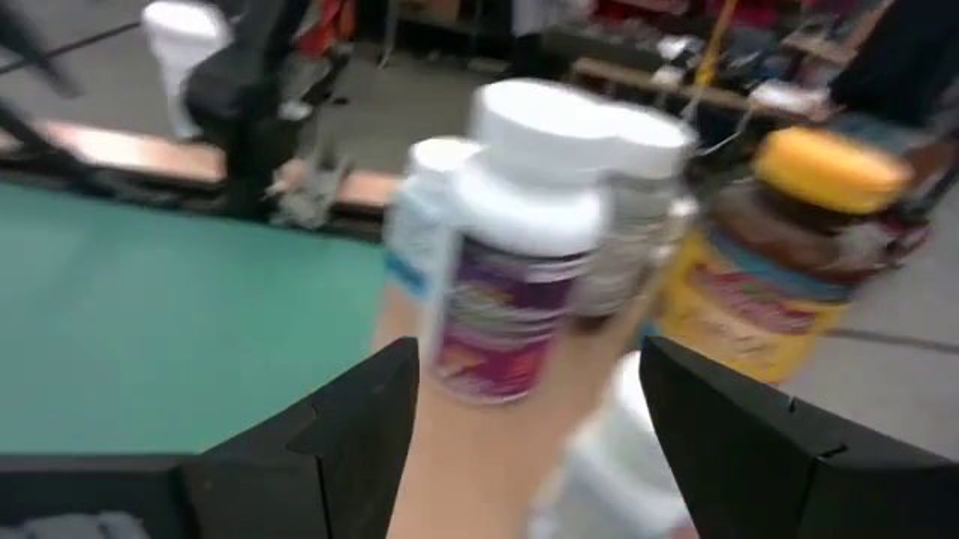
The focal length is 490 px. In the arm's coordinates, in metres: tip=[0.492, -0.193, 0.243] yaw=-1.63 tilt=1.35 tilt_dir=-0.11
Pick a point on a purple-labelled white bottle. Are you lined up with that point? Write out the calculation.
Purple-labelled white bottle: pixel (516, 238)
Where the gripper would land, going straight down: below the picture
Error right in the picture ≈ 0.002 m
Error up in the picture ≈ 0.059 m
Picture right, in the arm's axes = (cos(yaw), sin(yaw)) = (cos(-1.63), sin(-1.63)) = (-0.059, -0.998)
Picture up, in the arm's axes = (-sin(yaw), cos(yaw)) = (0.998, -0.059)
Move = error right * picture right + error up * picture up = 0.002 * (-0.059, -0.998) + 0.059 * (0.998, -0.059) = (0.059, -0.005) m
Goal = tip + move = (0.492, -0.193) + (0.059, -0.005) = (0.551, -0.198) m
Distance to move = sqrt(0.059^2 + (-0.005)^2) = 0.059 m
Lined up (within 0.02 m)? 0.059 >= 0.02, so no
